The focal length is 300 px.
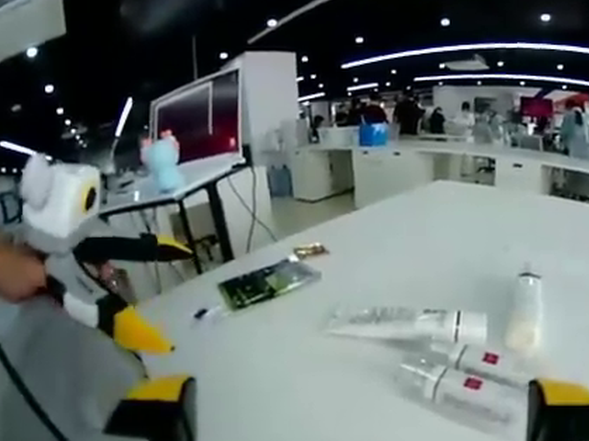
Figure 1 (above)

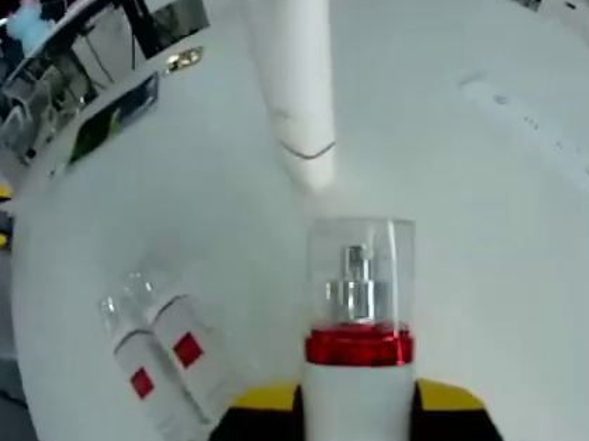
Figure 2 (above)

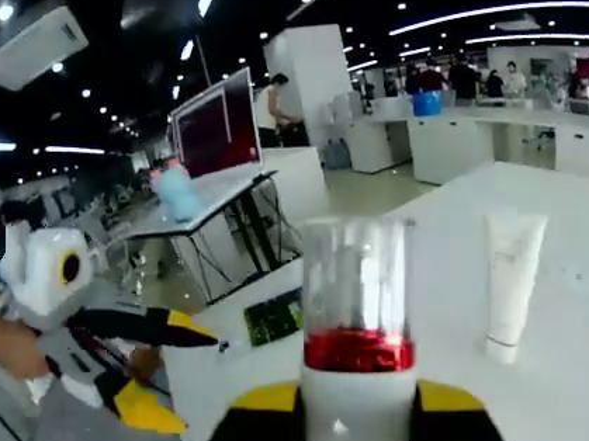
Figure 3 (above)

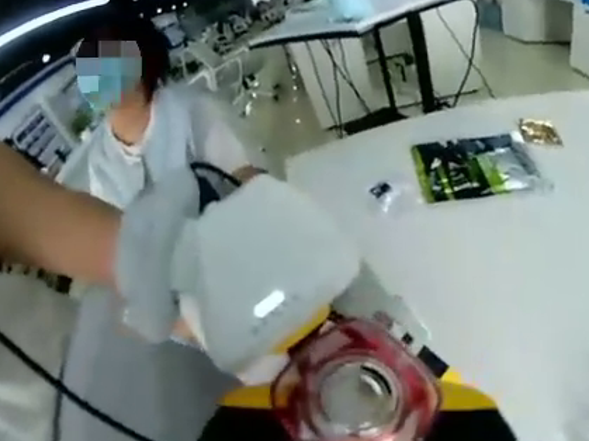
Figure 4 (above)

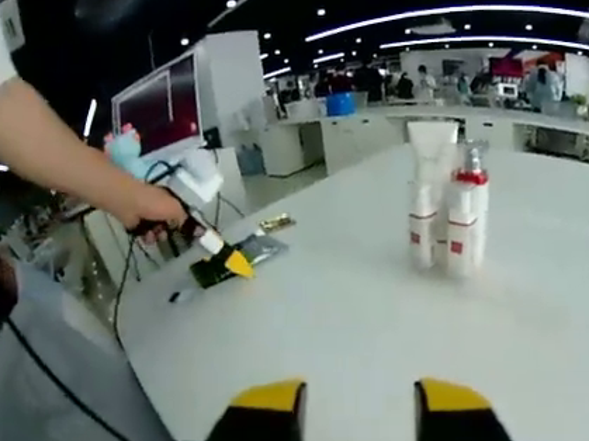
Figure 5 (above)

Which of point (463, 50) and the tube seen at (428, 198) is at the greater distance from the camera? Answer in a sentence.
Of the two, point (463, 50) and the tube seen at (428, 198), the farther is point (463, 50).

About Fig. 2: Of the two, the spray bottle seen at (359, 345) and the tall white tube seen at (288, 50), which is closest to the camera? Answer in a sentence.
Weighing the spray bottle seen at (359, 345) against the tall white tube seen at (288, 50) for camera distance, the nearer is the spray bottle.

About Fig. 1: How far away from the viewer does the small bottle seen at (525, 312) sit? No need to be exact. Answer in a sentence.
The small bottle seen at (525, 312) has a depth from the camera of 0.24 m.

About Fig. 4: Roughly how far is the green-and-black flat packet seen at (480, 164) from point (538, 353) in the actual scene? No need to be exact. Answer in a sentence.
The green-and-black flat packet seen at (480, 164) and point (538, 353) sit about 0.23 m from each other.

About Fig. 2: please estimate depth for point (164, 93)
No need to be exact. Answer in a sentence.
Relative to the camera, point (164, 93) sits at a depth of 0.34 m.

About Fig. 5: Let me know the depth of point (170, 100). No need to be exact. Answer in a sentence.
The scene depth at point (170, 100) is 0.67 m.

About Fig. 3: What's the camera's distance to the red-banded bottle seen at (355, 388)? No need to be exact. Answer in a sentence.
The image puts the red-banded bottle seen at (355, 388) at a depth of 0.08 m.

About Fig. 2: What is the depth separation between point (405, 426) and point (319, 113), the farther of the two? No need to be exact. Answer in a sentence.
The depth of point (319, 113) minus the depth of point (405, 426) comes out to 0.08 m.

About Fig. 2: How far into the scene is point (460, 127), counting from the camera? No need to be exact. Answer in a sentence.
The estimated depth of point (460, 127) from the camera is 0.22 m.

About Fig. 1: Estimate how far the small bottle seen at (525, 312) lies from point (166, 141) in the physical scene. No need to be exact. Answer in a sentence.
A straight line from point (166, 141) to the small bottle seen at (525, 312) would be 0.61 m long.

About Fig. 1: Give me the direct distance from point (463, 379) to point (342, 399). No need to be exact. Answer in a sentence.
Measured point to point, point (463, 379) and point (342, 399) are 0.11 m apart.

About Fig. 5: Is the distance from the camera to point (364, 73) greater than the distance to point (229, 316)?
yes

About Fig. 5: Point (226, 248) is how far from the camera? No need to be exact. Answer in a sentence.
Point (226, 248) sits 0.43 m from the camera.

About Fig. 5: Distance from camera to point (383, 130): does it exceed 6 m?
no

